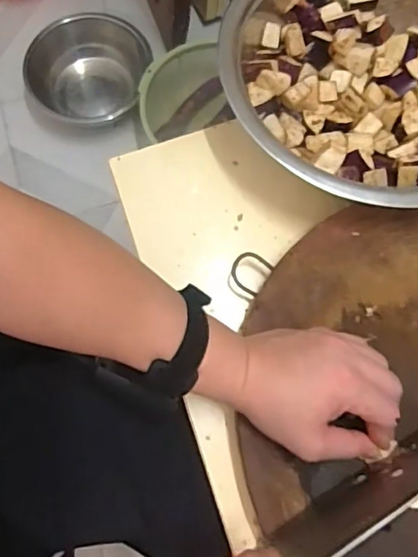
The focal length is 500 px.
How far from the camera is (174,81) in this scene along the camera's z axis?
1.048m

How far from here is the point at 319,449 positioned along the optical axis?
38.6cm

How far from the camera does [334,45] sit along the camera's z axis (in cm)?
48.8

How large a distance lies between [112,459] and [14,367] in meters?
0.108

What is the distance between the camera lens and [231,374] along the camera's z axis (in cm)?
37.8

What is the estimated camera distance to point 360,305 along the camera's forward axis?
45.2 cm

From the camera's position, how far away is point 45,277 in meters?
0.287

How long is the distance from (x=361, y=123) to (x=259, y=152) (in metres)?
0.104

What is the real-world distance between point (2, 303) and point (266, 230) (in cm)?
28.2

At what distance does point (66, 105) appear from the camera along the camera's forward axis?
3.330ft

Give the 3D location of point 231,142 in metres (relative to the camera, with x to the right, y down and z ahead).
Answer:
(0.023, -0.142, 0.505)

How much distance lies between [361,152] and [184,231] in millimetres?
183

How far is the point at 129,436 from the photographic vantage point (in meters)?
0.440

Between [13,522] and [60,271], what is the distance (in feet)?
0.779

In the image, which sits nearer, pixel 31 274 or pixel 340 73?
pixel 31 274

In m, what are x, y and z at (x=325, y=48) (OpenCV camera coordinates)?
(0.121, -0.241, 0.498)

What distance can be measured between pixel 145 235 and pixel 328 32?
0.292 meters

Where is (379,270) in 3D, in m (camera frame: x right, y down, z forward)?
(0.143, -0.013, 0.459)

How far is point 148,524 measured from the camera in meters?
0.458
